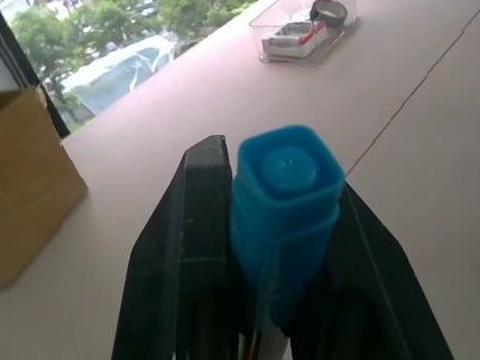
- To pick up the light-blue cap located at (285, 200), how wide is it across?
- about 13 millimetres
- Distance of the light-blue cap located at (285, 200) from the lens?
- about 57 millimetres
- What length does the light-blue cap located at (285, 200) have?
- about 27 millimetres
